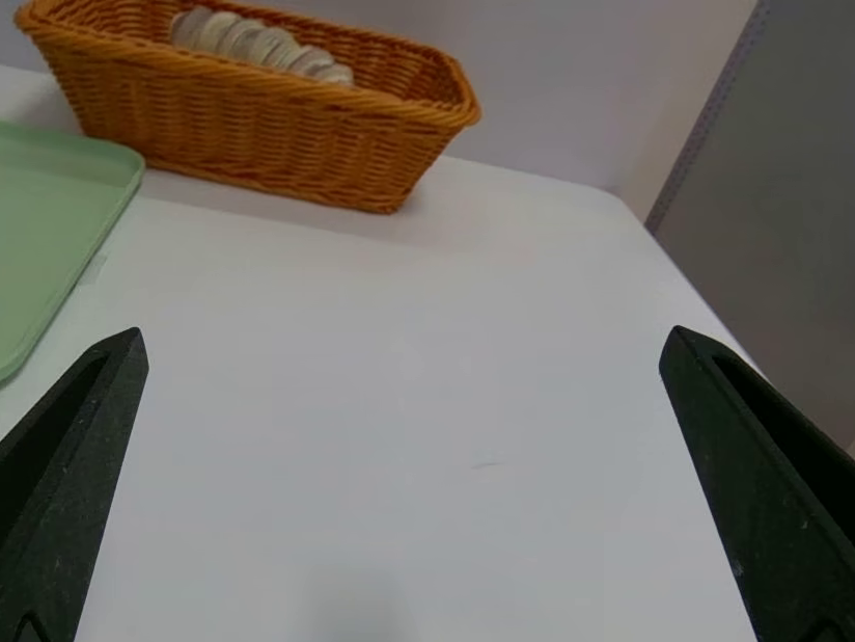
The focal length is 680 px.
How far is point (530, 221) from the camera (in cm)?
53.1
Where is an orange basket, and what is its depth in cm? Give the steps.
Pixel: (255, 115)
Edges: (39, 52), (452, 139)
Span in pixels = sqrt((452 - 39)^2 + (139 - 52)^2) = 422 px
Physical span ≈ 25.7 cm
Distance from the camera = focal length * physical span / span in pixels = 680 * 25.7 / 422 = 41.4 cm
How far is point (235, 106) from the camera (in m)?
0.417
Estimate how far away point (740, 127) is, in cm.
80.7
